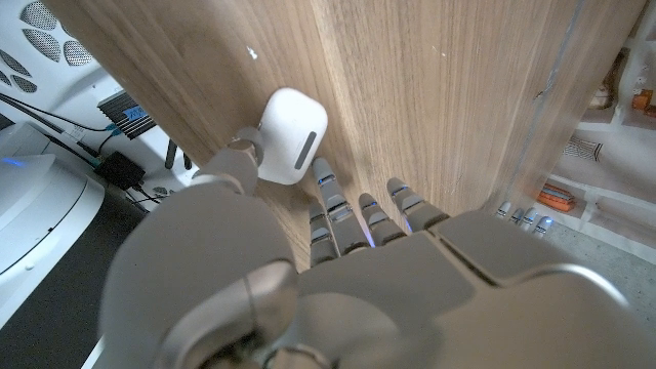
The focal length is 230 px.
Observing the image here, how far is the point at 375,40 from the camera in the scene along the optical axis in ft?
0.548

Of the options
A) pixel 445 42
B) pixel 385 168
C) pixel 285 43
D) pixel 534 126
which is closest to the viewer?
pixel 285 43

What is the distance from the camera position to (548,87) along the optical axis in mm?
368

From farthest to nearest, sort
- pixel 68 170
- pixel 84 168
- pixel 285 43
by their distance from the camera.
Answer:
pixel 84 168 → pixel 68 170 → pixel 285 43

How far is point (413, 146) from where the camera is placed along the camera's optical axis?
0.257 metres

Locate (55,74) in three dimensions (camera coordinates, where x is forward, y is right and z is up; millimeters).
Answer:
(451, -523, 208)

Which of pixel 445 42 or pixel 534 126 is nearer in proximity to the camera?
pixel 445 42

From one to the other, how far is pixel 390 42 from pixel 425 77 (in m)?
0.060

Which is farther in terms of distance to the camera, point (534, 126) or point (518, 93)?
point (534, 126)

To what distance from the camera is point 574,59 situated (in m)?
0.368

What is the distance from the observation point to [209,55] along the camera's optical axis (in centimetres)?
12.1

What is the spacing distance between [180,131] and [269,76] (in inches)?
2.35

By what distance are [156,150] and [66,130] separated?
17.2 cm

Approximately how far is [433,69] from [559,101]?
403 millimetres

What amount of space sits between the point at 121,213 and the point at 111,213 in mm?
15

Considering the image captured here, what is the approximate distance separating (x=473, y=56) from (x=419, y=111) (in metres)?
0.075

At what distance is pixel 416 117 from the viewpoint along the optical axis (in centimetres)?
23.5

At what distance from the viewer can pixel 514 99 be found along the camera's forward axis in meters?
0.329

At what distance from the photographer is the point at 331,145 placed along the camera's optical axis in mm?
195

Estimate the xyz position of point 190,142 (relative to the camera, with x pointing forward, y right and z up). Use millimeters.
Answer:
(137, -79, 26)

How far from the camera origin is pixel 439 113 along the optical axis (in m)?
0.251

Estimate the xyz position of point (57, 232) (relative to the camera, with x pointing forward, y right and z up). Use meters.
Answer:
(0.259, -0.298, -0.044)
